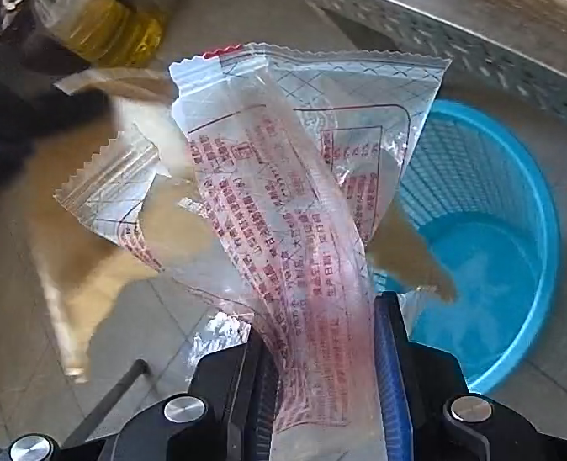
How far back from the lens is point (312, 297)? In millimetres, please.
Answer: 124
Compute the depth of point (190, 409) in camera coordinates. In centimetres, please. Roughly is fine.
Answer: 8
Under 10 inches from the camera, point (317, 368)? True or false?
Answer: True.
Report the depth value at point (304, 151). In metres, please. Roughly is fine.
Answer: 0.13
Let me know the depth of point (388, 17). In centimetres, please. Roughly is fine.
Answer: 28
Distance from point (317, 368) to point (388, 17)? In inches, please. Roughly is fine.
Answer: 9
